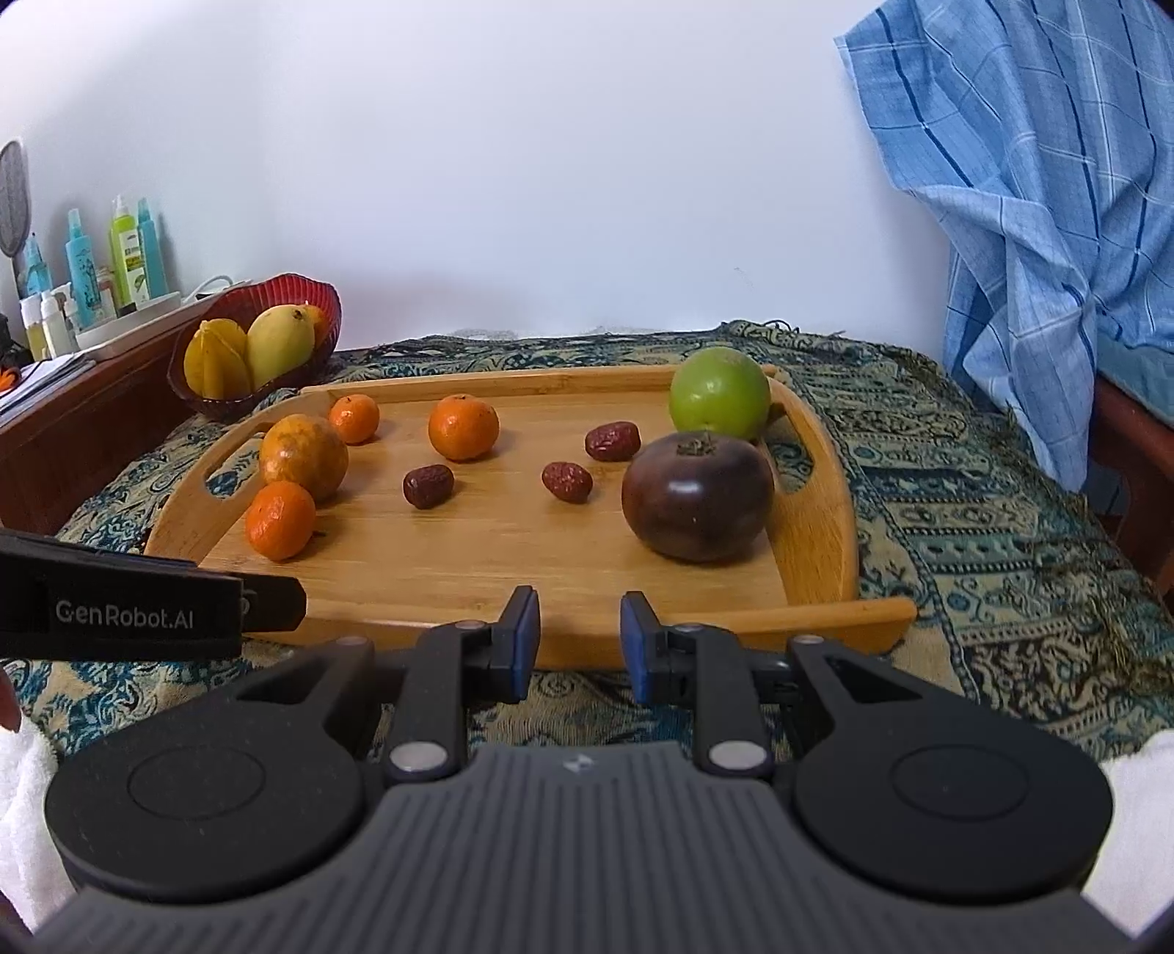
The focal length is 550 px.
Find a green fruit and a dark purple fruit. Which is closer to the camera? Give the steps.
Green fruit: pixel (719, 389), depth ≈ 28.0 cm
Dark purple fruit: pixel (698, 492), depth ≈ 20.9 cm
Depths: 20.9 < 28.0
Answer: dark purple fruit
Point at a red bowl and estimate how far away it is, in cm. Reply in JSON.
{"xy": [246, 303], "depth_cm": 57.8}
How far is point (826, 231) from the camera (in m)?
0.589
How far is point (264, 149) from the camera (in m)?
0.598
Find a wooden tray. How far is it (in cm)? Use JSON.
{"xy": [389, 571], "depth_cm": 23.8}
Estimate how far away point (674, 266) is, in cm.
63.8
